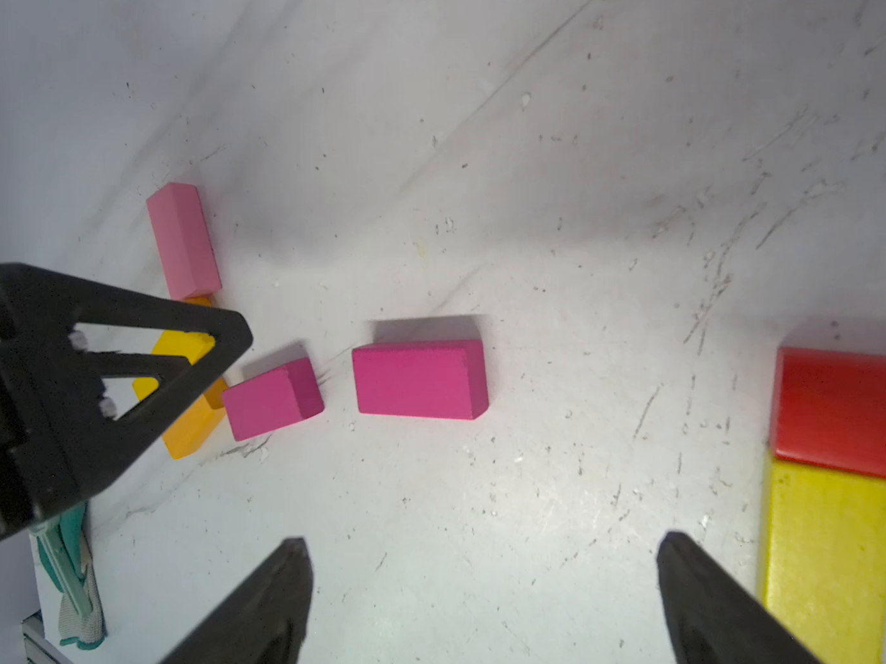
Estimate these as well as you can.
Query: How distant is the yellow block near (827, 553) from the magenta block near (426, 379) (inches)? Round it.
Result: roughly 6 inches
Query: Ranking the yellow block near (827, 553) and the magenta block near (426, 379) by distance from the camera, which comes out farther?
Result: the magenta block
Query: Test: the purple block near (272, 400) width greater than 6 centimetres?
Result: no
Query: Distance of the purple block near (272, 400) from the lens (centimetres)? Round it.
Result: roughly 23 centimetres
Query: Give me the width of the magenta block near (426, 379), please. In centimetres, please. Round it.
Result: roughly 3 centimetres
